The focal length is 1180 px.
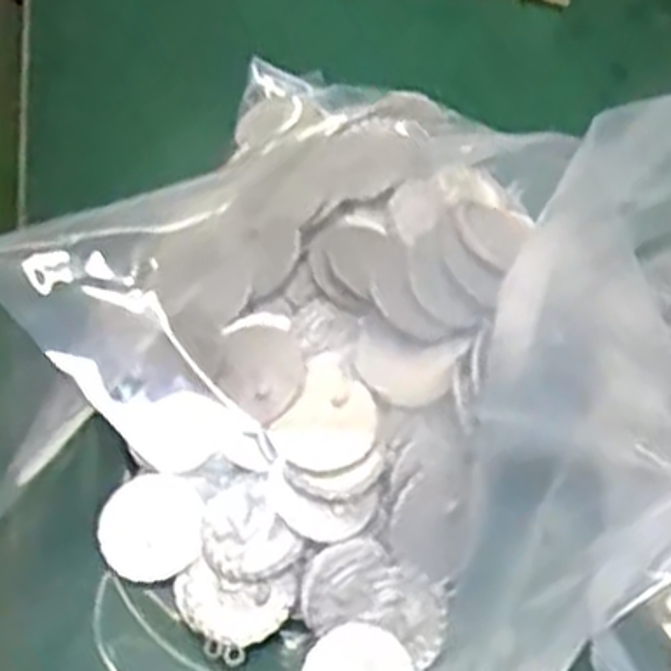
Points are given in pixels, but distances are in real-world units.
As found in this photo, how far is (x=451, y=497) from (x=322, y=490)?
4.4cm

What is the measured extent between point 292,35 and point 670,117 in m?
0.315

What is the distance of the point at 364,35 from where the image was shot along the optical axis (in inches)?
24.14

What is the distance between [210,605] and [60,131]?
32.6 cm

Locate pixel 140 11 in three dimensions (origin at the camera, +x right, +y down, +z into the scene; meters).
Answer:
(-0.104, -0.174, 0.625)

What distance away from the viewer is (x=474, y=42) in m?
0.596

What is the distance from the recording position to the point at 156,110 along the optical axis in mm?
644

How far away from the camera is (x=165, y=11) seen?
0.629m

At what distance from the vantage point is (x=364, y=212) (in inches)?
17.64

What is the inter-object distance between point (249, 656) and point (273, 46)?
35.1 cm

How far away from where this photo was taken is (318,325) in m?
0.420

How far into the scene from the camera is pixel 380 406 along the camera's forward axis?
0.419m

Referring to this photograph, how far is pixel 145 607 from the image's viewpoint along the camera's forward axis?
0.410 m

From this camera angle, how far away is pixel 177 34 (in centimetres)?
63.5

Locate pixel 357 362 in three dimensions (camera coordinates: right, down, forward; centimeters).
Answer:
(0.8, 0.9, 41.8)

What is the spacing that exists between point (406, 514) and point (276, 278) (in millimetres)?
97

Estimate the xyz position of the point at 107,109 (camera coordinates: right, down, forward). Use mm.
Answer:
(-124, -124, 639)
